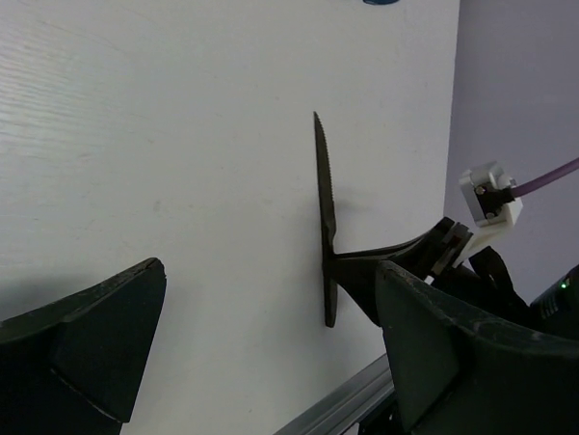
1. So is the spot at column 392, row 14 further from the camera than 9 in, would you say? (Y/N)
Y
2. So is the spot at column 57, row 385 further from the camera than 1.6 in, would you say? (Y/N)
Y
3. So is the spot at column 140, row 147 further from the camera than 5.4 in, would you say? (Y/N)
Y
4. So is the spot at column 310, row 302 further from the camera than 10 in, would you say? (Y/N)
Y
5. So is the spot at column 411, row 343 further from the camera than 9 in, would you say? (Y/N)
N
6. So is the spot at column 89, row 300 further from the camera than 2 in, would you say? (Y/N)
Y
